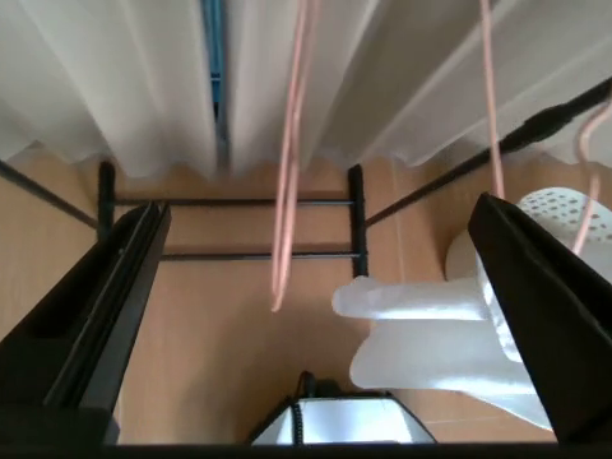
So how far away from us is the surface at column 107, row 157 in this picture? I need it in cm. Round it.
121 centimeters
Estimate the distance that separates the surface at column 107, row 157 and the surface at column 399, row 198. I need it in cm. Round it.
91 centimeters
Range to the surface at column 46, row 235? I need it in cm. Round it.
115 centimeters
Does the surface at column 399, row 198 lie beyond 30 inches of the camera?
yes
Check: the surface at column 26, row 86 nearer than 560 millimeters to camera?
no
